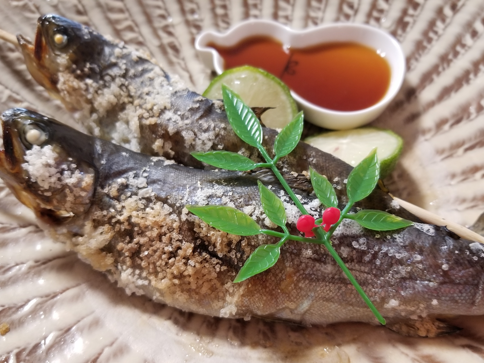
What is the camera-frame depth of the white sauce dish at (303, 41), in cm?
21.8
